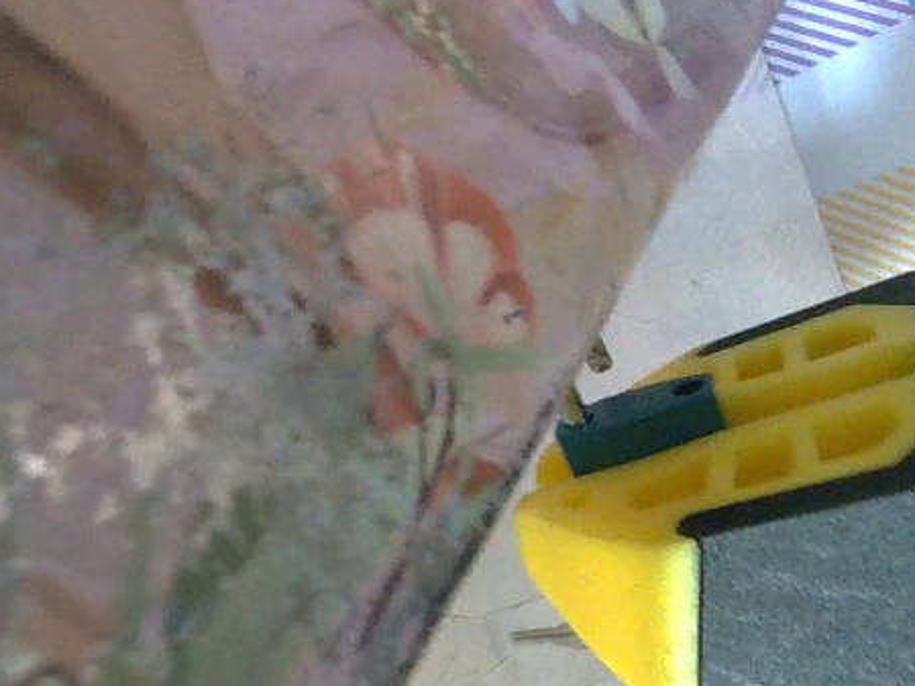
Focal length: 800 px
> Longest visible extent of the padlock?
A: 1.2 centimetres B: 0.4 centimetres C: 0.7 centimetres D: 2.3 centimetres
D: 2.3 centimetres
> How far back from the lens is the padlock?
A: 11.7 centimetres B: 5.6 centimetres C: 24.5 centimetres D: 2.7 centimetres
A: 11.7 centimetres
